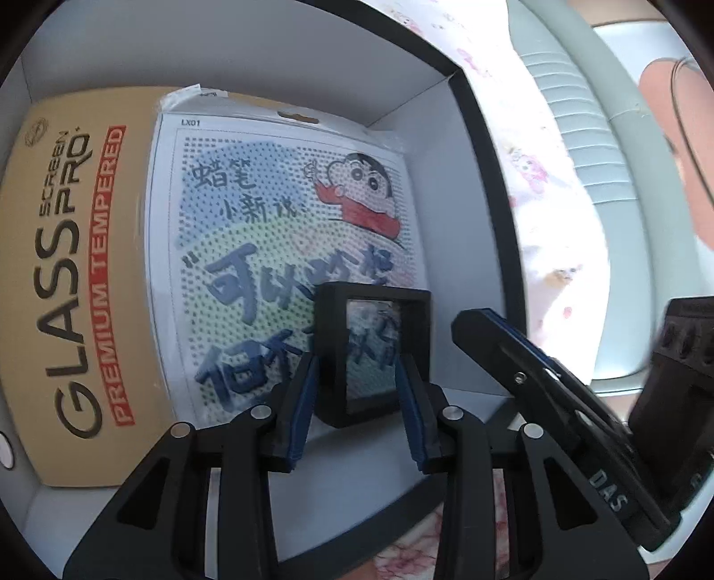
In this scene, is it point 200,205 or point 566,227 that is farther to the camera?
point 566,227

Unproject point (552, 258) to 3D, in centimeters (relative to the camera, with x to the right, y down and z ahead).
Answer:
(29.7, -5.0, 33.2)

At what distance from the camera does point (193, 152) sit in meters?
0.11

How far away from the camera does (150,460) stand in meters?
0.05

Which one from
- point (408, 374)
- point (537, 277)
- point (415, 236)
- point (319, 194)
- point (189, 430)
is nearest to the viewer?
point (189, 430)

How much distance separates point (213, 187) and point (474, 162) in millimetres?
179

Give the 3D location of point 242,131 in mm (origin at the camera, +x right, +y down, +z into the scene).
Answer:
(-64, -91, 128)

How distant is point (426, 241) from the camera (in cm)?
22.5

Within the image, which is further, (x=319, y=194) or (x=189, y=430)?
(x=319, y=194)

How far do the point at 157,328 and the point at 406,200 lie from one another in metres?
0.19

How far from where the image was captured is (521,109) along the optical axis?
1.259 feet

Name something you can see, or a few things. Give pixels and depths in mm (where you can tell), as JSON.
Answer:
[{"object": "tan screen-protector package", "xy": [67, 277]}, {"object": "dotted cartoon sheet", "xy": [277, 222], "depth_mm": 140}]

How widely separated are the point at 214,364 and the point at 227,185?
0.09 metres

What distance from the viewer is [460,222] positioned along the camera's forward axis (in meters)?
0.20

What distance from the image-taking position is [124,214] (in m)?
0.10

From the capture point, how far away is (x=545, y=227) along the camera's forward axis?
0.33 meters

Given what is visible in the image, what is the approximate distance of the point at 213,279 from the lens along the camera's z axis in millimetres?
120

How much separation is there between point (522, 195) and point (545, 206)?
0.05m
